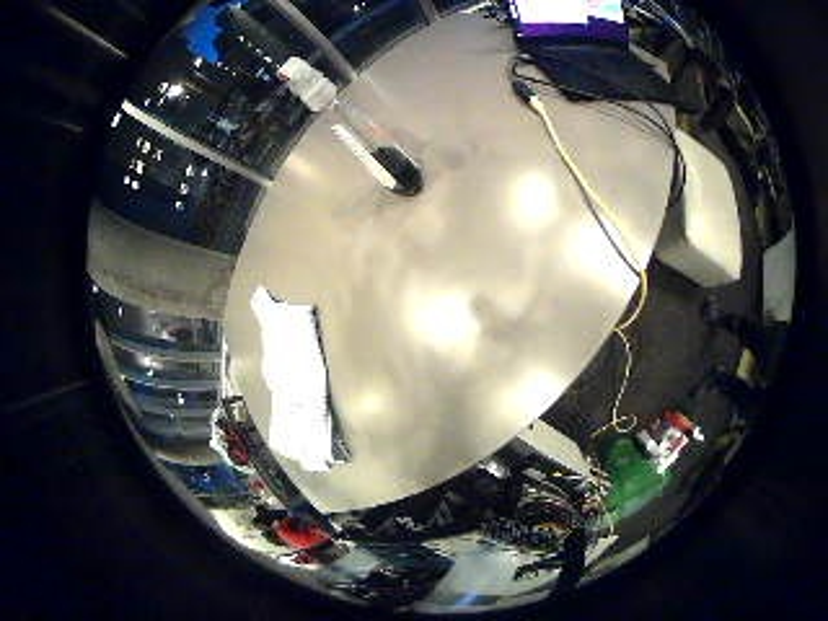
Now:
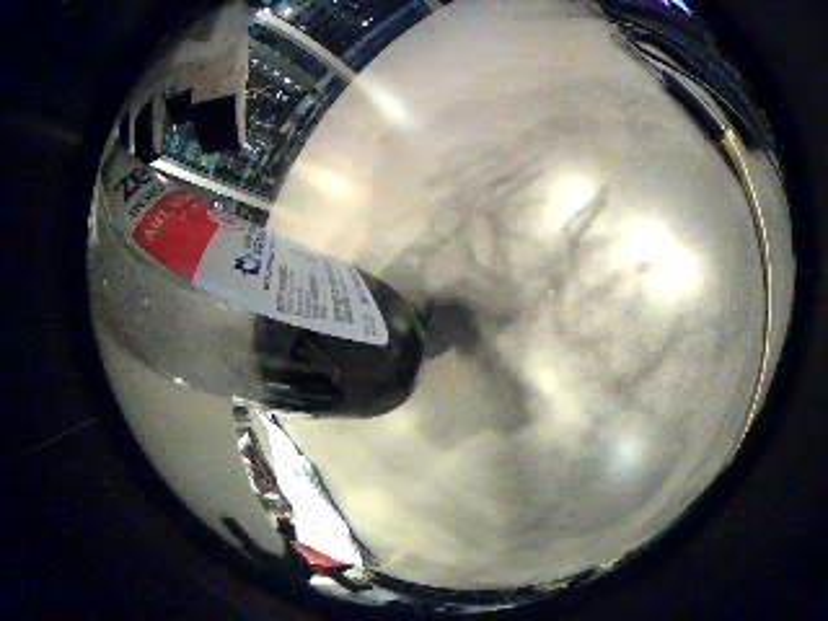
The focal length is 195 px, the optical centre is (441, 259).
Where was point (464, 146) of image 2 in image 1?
[425, 119]
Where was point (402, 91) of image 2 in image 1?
[398, 92]
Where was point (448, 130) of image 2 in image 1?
[420, 113]
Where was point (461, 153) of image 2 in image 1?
[423, 121]
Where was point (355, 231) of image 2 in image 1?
hidden
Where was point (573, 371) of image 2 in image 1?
[450, 168]
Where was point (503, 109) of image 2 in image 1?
[441, 106]
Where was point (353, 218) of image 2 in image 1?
hidden
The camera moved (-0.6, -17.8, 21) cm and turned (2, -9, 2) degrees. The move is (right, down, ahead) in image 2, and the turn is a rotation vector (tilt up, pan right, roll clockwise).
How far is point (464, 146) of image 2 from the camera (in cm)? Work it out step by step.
In image 1: (425, 119)
Lens distortion: too large to triangulate
Depth by eye ~ 13.1 cm
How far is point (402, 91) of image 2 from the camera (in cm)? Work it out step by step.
In image 1: (398, 92)
Lens distortion: too large to triangulate
Depth by eye ~ 21.5 cm
